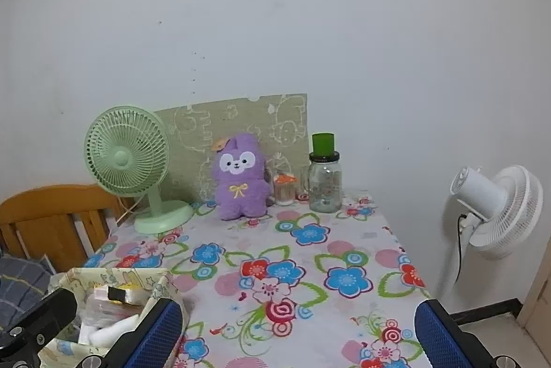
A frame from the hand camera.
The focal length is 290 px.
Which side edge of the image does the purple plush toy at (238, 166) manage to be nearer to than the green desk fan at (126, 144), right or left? Right.
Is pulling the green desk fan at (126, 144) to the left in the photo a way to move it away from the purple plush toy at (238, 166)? Yes.
